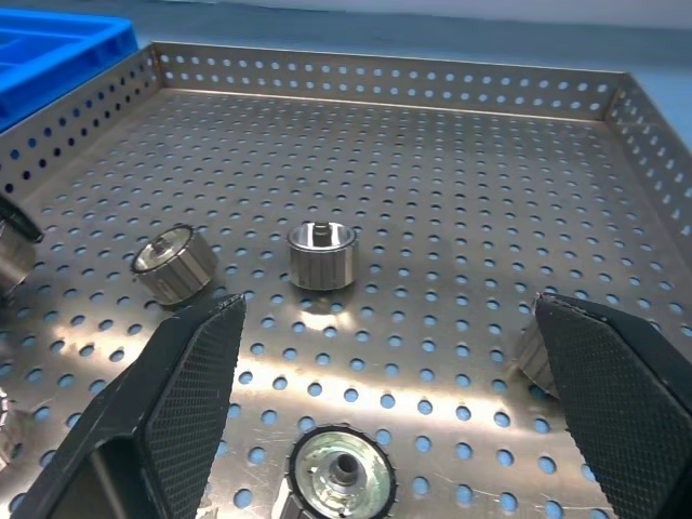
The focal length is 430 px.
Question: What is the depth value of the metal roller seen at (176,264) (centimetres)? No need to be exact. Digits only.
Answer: 20

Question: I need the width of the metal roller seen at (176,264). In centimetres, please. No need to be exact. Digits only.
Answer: 4

